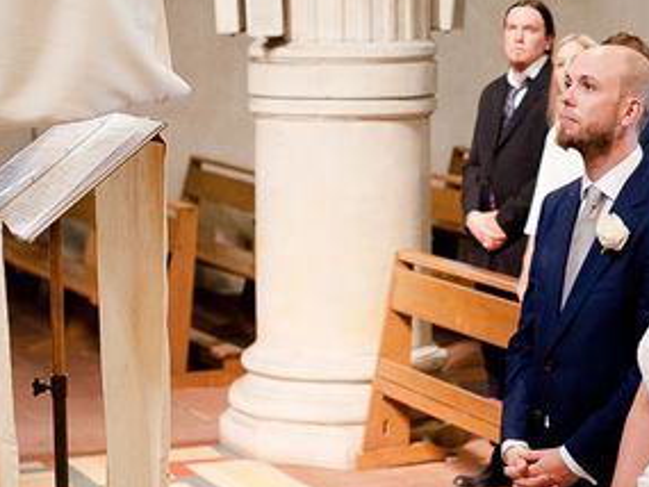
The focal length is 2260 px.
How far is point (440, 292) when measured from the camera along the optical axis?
8.40m

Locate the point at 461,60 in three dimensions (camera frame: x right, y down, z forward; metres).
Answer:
(0.85, -1.14, 13.97)

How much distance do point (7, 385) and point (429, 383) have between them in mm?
4275

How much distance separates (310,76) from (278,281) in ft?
2.73

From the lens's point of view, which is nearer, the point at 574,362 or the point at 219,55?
the point at 574,362

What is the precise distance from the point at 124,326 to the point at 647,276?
1.30 meters

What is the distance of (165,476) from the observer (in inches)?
175

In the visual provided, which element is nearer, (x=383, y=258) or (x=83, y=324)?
(x=383, y=258)

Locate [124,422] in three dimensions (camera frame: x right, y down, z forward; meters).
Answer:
(-0.39, 0.35, 4.45)

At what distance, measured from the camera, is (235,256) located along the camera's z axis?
1183 centimetres

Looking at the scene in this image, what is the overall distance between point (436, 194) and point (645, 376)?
759 centimetres

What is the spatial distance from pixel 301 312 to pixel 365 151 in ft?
2.26

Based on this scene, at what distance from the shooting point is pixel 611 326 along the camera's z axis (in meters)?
5.10

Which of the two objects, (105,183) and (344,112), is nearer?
(105,183)

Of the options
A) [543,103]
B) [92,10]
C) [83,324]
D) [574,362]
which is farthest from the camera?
[83,324]

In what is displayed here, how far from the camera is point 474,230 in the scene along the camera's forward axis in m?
8.63

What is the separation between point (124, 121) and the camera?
4.40m

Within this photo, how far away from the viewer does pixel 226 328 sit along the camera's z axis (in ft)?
40.0

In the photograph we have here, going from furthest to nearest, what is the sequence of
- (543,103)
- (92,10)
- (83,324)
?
(83,324) > (543,103) > (92,10)

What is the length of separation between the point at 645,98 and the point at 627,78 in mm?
84

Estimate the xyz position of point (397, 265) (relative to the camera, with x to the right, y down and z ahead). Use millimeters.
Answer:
(285, 85, 8842)

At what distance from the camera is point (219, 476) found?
28.8 ft

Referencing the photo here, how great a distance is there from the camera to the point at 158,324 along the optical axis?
4.40 metres
